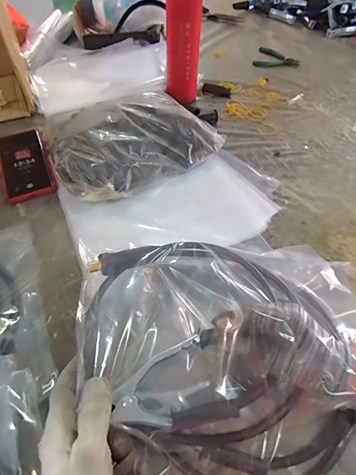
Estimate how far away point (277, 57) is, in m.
0.783
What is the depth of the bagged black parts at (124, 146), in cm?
51.8
